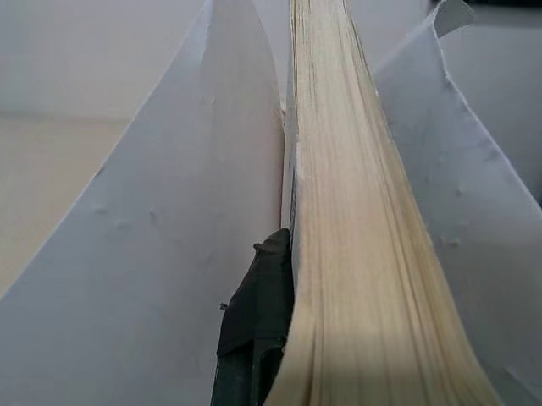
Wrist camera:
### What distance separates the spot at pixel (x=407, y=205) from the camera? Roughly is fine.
7cm

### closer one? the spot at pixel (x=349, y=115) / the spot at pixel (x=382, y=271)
The spot at pixel (x=382, y=271)

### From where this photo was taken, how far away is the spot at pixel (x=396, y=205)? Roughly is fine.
7cm

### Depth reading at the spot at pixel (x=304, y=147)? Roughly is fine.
8cm

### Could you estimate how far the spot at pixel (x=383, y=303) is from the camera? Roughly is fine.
6cm

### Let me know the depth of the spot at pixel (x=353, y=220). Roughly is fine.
7cm

